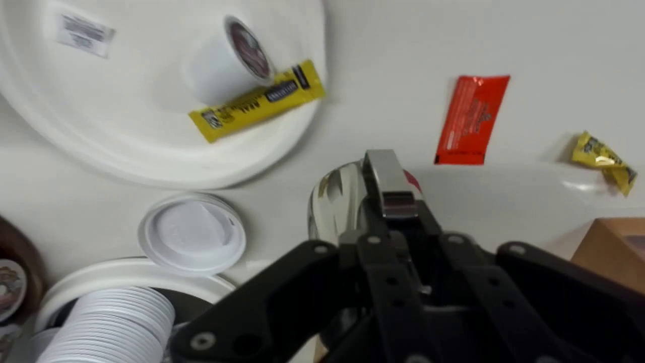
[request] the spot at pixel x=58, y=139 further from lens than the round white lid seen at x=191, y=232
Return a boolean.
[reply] False
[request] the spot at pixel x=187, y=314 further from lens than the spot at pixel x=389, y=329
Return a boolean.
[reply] True
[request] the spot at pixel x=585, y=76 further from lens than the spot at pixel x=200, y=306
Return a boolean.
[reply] False
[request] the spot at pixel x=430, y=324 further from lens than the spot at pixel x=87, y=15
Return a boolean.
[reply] False
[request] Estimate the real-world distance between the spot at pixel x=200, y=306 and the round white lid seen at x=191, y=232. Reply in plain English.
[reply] ~3.5 in
